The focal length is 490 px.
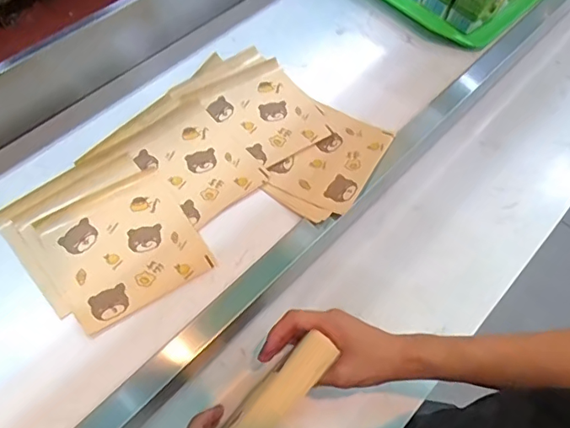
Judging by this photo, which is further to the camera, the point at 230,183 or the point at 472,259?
the point at 472,259

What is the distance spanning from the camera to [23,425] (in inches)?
16.84

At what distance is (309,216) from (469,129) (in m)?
0.385

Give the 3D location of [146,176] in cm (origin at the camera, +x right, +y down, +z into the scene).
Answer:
(-15.7, -4.2, 55.8)

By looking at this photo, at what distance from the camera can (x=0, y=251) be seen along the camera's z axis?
0.504 m

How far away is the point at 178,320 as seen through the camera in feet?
1.571

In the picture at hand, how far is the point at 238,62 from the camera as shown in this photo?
0.651 metres

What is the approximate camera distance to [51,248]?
20.02 inches

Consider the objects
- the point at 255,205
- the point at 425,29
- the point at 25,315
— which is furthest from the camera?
the point at 425,29

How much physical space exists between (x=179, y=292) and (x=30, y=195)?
20.1 cm

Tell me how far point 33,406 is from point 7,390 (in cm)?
3.0

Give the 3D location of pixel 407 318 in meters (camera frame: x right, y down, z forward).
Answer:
(0.155, 0.133, 0.624)

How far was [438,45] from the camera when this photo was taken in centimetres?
68.6

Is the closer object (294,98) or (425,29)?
(294,98)

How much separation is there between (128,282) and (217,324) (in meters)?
0.130

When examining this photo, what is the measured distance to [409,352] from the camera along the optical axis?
0.468m

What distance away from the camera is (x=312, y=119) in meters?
0.606

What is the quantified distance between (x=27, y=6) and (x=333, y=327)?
180.4cm

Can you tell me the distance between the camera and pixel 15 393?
0.442m

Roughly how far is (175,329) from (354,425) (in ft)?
0.785

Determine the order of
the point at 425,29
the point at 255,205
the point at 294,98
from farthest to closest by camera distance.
the point at 425,29 → the point at 294,98 → the point at 255,205

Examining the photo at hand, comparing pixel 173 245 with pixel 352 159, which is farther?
pixel 352 159

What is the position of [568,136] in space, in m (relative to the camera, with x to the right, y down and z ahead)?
(0.448, -0.122, 0.780)
